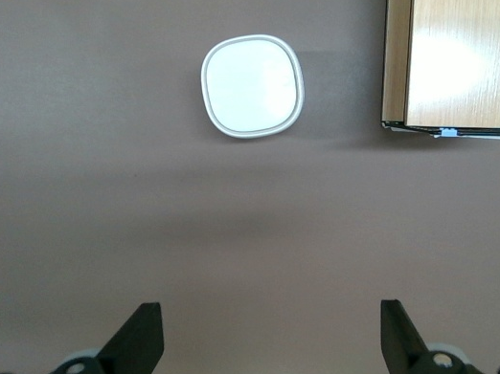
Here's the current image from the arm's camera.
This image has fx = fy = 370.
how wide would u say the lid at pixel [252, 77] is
0.133m.
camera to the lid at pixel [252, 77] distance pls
0.482m.
